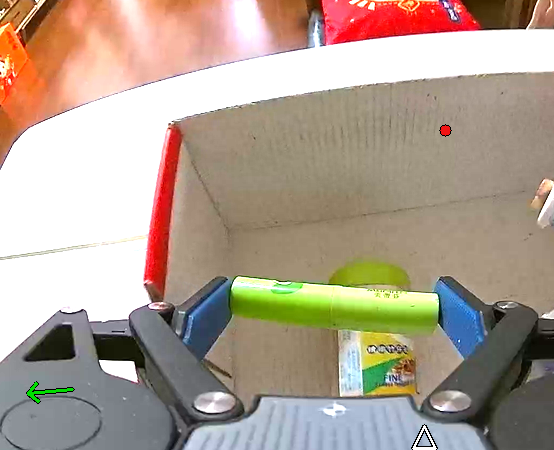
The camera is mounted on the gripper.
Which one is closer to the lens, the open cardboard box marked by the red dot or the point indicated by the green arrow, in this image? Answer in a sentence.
The nearer to the camera, of the open cardboard box marked by the red dot and the point indicated by the green arrow, is the point indicated by the green arrow.
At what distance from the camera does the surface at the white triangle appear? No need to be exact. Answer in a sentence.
The camera sees the surface at the white triangle at a depth of 2 in.
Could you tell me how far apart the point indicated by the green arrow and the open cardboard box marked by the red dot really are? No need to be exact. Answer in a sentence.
From the point indicated by the green arrow to the open cardboard box marked by the red dot it is 8 in.
